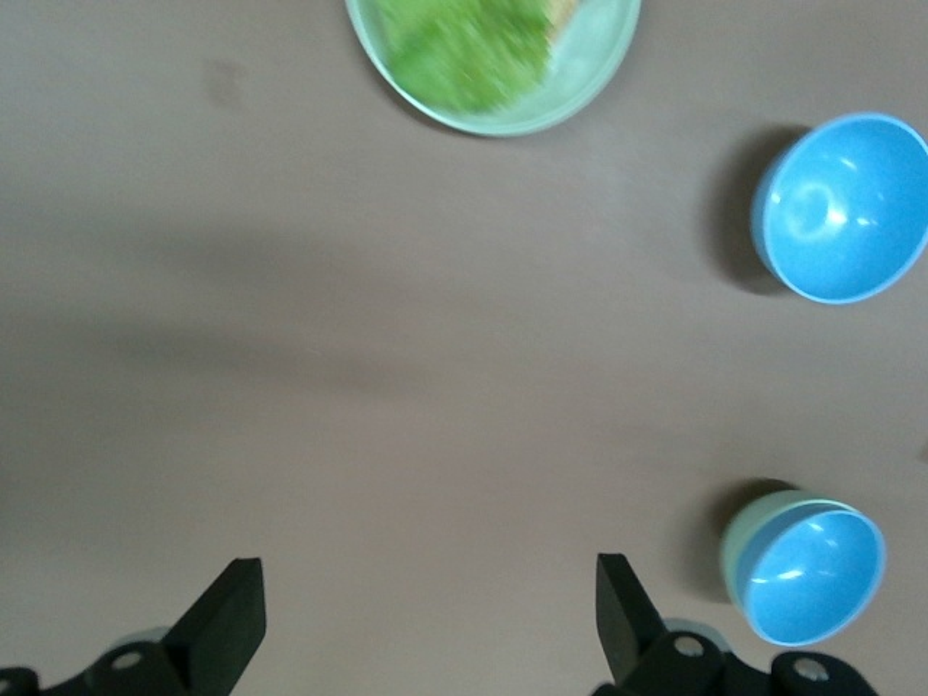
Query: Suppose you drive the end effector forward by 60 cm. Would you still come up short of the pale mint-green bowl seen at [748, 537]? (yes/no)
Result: No.
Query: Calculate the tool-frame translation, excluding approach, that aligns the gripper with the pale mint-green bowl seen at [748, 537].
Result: Go 250 mm right and 122 mm down.
